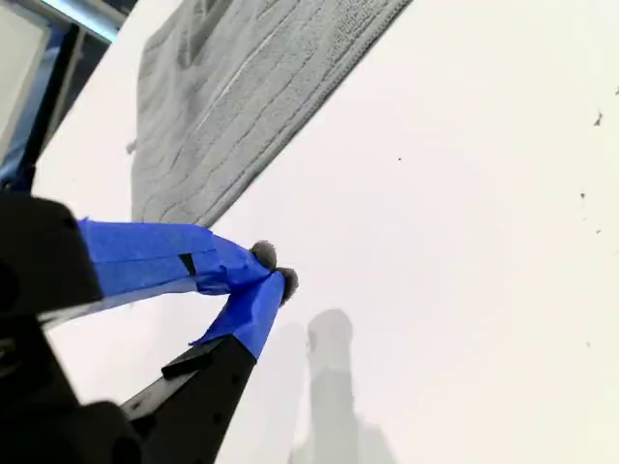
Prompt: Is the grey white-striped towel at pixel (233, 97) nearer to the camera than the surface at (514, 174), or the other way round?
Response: The surface at (514, 174)

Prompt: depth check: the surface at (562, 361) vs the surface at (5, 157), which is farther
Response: The surface at (5, 157)

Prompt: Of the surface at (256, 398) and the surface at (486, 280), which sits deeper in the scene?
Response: The surface at (256, 398)

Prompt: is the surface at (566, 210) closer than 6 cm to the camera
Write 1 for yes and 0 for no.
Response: 0

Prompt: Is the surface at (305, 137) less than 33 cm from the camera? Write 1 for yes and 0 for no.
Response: 1

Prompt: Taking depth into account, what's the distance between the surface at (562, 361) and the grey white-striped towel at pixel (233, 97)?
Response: About 23.1 cm

